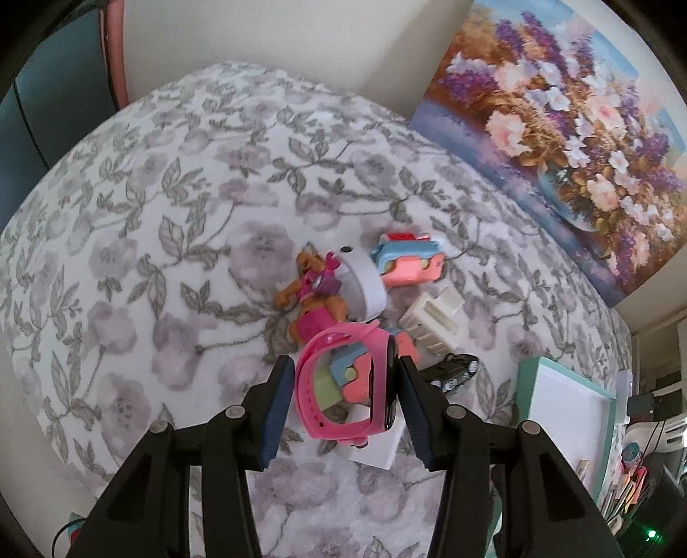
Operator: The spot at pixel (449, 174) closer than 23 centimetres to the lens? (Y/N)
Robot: N
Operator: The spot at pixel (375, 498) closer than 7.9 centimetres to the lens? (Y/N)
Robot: N
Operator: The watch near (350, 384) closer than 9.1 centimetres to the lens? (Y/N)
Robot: N
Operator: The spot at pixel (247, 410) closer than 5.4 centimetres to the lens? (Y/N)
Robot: N
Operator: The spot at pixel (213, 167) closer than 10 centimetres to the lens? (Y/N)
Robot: N
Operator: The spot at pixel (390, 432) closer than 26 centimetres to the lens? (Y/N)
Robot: Y
